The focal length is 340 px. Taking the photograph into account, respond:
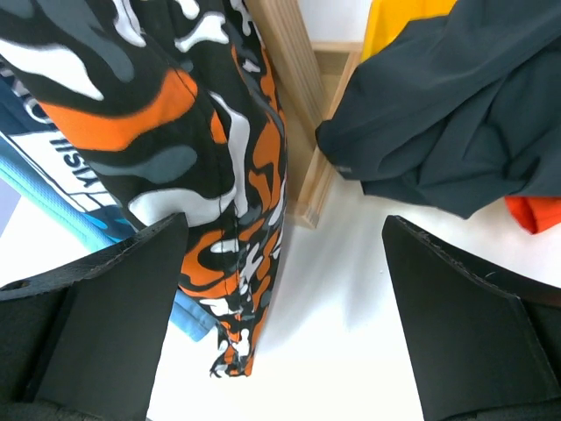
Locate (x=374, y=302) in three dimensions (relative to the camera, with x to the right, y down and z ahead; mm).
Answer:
(93, 108, 391)

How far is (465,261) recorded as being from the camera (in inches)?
3.87

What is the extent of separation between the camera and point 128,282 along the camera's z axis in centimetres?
9.8

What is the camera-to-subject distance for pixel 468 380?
8.7 cm

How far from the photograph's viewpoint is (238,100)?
0.15m

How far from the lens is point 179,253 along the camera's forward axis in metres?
0.14

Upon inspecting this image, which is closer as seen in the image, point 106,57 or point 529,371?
point 529,371

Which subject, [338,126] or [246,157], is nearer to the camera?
[246,157]

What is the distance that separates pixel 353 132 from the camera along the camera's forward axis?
0.29 metres

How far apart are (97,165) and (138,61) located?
0.117 feet

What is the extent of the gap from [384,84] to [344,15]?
0.33 metres

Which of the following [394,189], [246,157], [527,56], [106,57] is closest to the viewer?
[106,57]

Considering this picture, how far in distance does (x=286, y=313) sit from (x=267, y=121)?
29.6 cm

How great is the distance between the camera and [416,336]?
0.397ft

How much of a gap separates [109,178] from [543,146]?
26.9cm

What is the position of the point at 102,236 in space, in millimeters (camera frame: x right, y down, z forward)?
(-137, 22, 247)

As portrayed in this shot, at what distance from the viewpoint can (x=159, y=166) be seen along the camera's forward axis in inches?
4.72

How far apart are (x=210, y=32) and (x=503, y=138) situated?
0.741ft

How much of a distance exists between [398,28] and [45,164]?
42.4 centimetres

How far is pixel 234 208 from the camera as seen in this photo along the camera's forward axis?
162 millimetres

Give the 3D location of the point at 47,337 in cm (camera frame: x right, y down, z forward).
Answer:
(-4.8, 2.6, 6.6)

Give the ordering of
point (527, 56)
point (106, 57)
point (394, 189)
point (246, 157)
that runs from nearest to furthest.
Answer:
point (106, 57) → point (246, 157) → point (527, 56) → point (394, 189)

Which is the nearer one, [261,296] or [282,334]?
[261,296]
